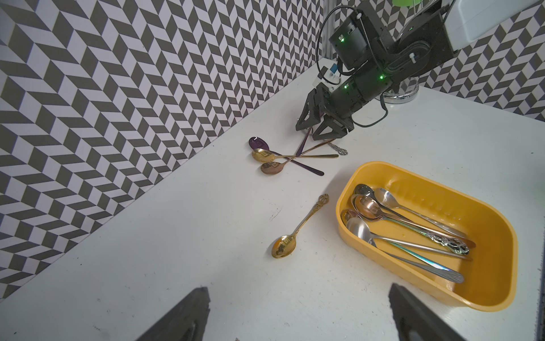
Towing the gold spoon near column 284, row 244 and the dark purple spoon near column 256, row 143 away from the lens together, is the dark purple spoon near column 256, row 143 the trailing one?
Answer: No.
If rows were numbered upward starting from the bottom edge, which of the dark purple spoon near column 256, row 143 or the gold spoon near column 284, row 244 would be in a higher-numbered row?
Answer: The dark purple spoon.
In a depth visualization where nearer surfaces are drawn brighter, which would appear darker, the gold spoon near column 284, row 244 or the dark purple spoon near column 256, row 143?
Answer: The dark purple spoon.
